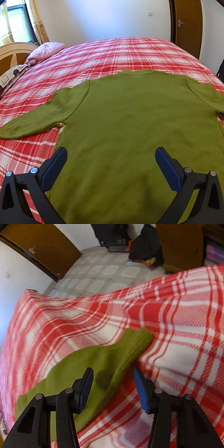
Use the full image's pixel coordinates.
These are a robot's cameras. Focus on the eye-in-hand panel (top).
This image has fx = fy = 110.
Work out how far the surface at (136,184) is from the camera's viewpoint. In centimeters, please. Roughly 13.2 centimeters
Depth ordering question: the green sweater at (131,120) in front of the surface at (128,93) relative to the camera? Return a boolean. True
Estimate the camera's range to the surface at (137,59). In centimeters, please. Roughly 45.0 centimeters
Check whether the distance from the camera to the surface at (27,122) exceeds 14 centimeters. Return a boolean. True
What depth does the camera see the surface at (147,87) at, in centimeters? Roughly 27.7 centimeters
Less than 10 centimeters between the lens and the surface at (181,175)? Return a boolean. True
